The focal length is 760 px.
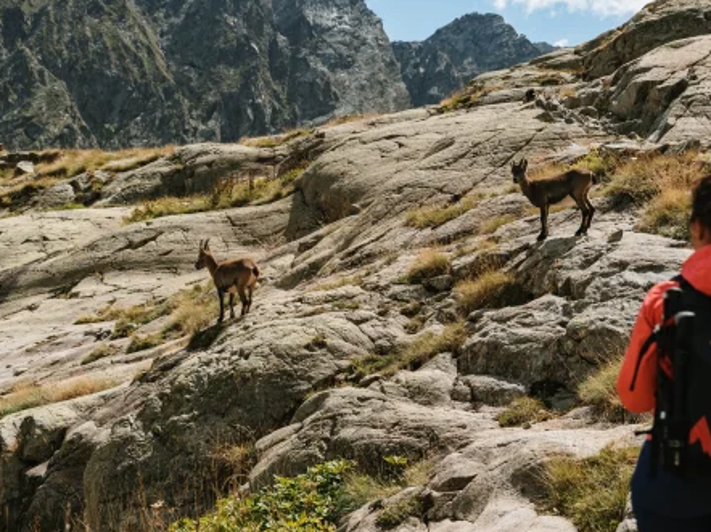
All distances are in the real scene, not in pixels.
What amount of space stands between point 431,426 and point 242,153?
23106mm

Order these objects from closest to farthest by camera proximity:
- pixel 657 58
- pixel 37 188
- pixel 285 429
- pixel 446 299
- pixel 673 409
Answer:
1. pixel 673 409
2. pixel 285 429
3. pixel 446 299
4. pixel 657 58
5. pixel 37 188

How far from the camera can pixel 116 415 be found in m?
12.5

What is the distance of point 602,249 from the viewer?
452 inches

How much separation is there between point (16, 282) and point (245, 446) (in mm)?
16807

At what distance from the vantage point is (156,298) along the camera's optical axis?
2163 cm

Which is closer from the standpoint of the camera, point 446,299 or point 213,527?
point 213,527

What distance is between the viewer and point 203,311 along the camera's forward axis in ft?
56.7

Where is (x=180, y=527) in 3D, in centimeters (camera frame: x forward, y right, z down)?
(867, -201, 302)

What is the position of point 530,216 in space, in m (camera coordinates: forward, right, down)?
(14.95, 3.43, -0.98)

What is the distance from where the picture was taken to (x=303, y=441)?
9.59 metres

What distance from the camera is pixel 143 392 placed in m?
12.5

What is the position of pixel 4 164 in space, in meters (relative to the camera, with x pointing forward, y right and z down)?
(37.28, -16.97, -4.87)

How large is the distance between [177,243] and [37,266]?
15.5ft

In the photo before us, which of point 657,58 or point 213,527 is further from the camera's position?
point 657,58

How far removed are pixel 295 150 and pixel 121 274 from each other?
8582 mm

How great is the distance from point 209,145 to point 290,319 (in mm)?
20731

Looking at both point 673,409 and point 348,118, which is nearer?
point 673,409

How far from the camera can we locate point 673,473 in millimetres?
3051

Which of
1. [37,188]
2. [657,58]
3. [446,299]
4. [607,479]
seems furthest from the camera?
[37,188]

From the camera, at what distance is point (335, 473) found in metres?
8.75

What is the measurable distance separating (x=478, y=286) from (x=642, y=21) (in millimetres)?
20075

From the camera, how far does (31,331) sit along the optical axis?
2107 cm
